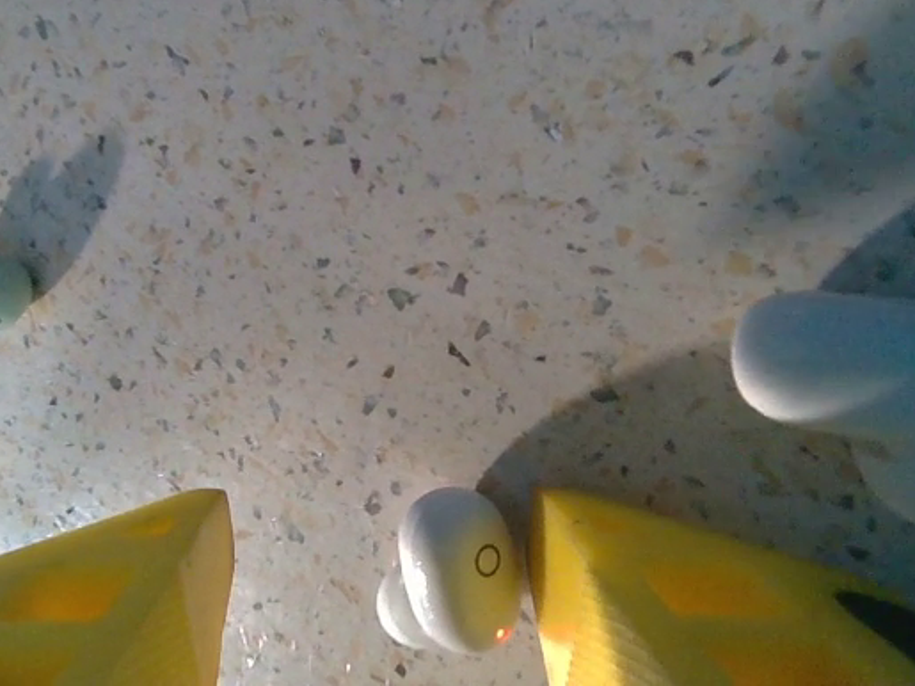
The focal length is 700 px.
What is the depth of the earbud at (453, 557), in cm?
8.9
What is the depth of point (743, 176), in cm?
7.9
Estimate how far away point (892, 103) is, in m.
0.071
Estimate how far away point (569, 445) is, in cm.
9.3
